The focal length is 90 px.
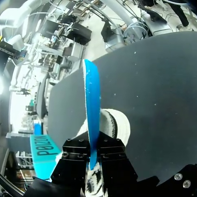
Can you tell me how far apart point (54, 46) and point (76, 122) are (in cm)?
224.0

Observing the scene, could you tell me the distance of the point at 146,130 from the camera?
12.0 cm

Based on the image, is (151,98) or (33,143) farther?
(33,143)

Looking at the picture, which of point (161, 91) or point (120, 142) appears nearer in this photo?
point (120, 142)

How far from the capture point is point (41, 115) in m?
1.038

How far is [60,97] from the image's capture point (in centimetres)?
42.6

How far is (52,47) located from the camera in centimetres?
165.3

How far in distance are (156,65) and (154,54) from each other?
0.024 metres

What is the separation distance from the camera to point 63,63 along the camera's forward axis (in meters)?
1.963

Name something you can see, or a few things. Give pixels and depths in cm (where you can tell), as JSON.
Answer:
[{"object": "shoe", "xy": [117, 122], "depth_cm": 13.2}, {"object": "insole", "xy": [91, 102]}]

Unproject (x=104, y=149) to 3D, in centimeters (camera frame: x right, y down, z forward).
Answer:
(0.7, 4.9, 7.3)

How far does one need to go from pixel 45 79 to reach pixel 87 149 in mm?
1376

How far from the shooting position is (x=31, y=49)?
1098mm

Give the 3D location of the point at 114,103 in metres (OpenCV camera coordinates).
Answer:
(0.032, 0.010, 0.176)

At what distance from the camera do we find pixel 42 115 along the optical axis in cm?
104.7

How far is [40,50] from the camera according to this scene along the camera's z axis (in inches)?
56.53

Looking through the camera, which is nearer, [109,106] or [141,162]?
[141,162]

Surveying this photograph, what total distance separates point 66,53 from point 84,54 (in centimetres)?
41.2
